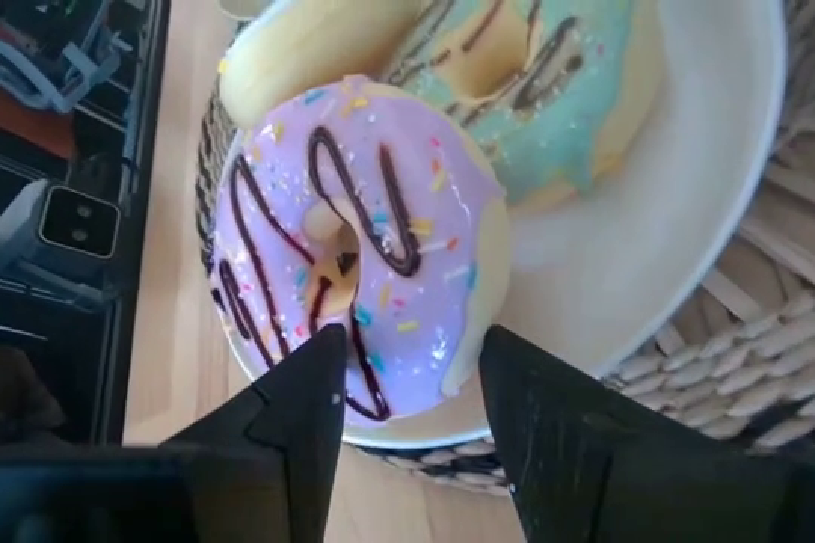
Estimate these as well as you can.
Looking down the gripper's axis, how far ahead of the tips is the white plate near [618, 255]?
Roughly 0.019 m ahead of the tips.

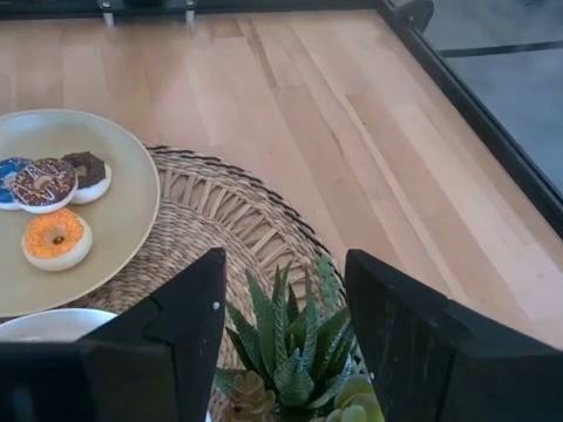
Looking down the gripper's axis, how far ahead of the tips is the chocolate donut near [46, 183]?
Roughly 0.193 m ahead of the tips.

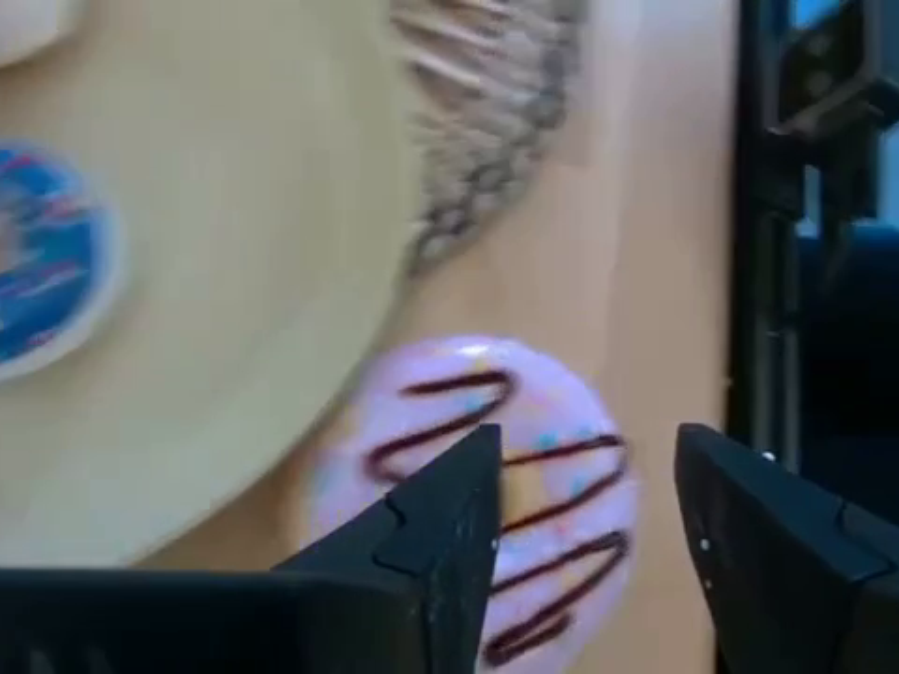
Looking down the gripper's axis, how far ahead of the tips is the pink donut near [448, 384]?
Roughly 0.033 m ahead of the tips.

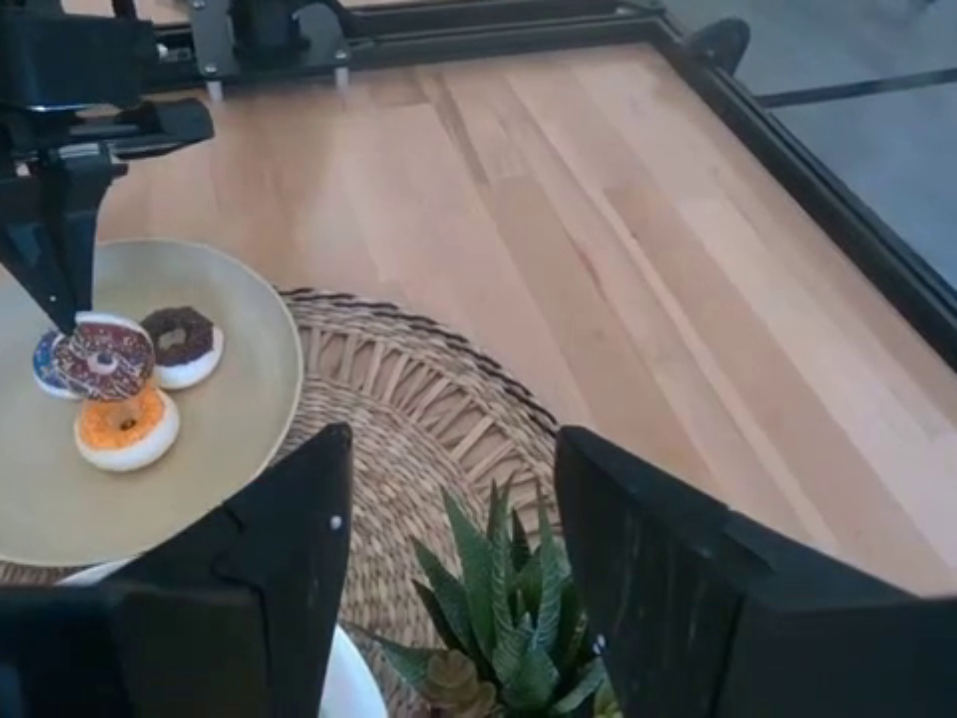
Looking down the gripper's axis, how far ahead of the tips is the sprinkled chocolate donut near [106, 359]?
Roughly 0.208 m ahead of the tips.

